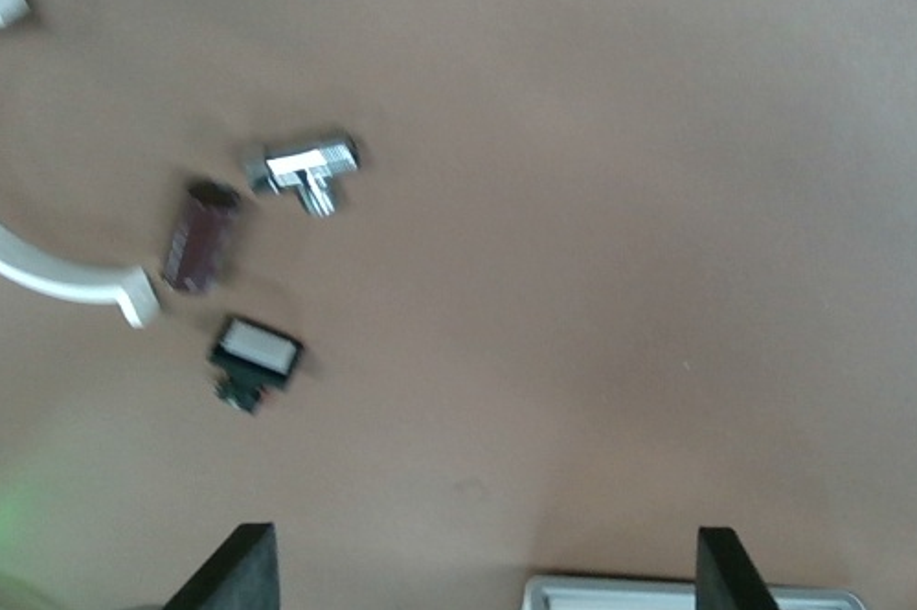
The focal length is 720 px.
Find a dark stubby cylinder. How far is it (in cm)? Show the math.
Position in the image: (201, 234)
Edge pixels: (187, 291), (216, 183)
Size in pixels = √((216 - 187)² + (291 - 183)²) = 112 px
True size ≈ 6.5 cm
Distance = focal length × true size / size in pixels = 720 × 6.5 / 112 = 41.8 cm
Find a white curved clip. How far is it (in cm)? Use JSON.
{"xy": [11, 241], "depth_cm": 40.9}
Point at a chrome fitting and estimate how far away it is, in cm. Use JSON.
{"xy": [307, 173], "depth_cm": 37.8}
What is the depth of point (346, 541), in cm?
55.5
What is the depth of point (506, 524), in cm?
54.9
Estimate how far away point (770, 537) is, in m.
0.564
